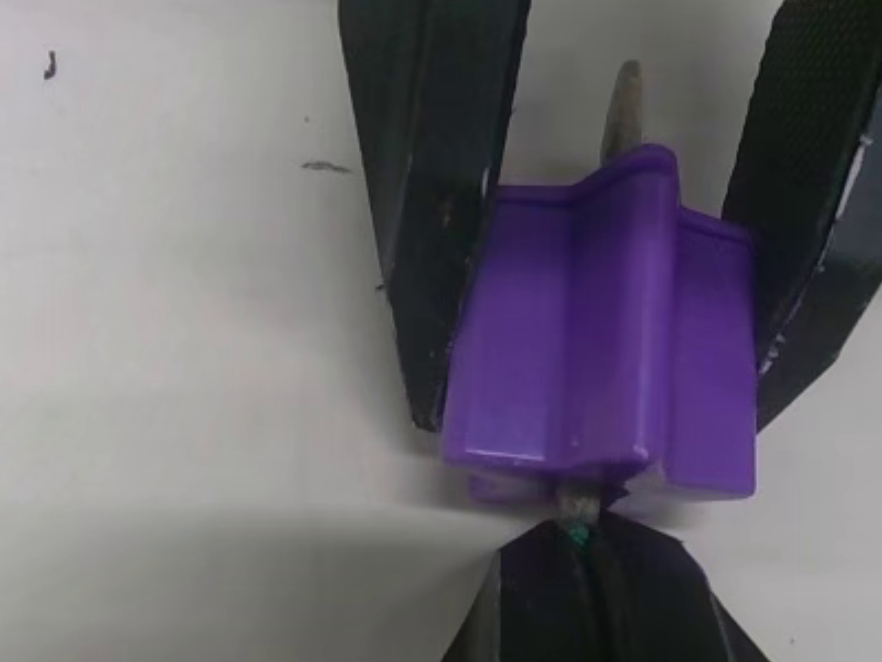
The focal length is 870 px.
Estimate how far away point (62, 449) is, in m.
0.100
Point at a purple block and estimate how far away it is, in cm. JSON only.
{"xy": [605, 345], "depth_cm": 8.3}
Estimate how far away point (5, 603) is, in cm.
9.5
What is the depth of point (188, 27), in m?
0.122
